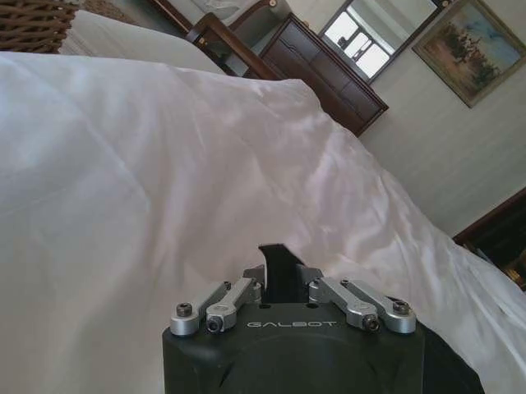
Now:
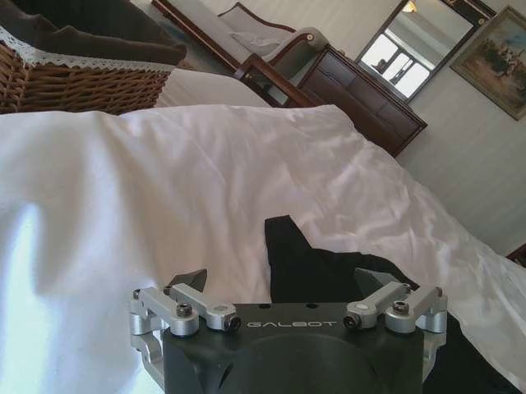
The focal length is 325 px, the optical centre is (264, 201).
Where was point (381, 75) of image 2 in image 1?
[344, 52]
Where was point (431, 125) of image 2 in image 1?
[391, 108]
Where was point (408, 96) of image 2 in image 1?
[370, 76]
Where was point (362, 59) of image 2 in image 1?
[326, 33]
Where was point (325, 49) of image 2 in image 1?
[288, 18]
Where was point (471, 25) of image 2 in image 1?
[434, 7]
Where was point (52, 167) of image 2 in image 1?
out of view
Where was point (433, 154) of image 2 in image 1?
[391, 138]
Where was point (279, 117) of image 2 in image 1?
[243, 89]
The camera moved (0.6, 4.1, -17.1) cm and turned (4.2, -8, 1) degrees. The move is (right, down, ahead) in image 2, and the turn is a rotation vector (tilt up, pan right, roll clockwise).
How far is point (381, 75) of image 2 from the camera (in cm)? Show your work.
Match in image 1: (344, 52)
Lens distortion: small
Corrected for the turn = (344, 52) rotated by (-4.2, 8, -1) degrees = (388, 72)
Parallax in x = 388 − 381 = 7 px, too small to triangulate
Depth by eye ≈ 320.9 cm
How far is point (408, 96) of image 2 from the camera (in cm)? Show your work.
Match in image 1: (370, 76)
Lens distortion: small
Corrected for the turn = (370, 76) rotated by (-4.2, 8, -1) degrees = (417, 94)
Parallax in x = 417 − 408 = 9 px, too small to triangulate
Depth by eye ≈ 318.1 cm
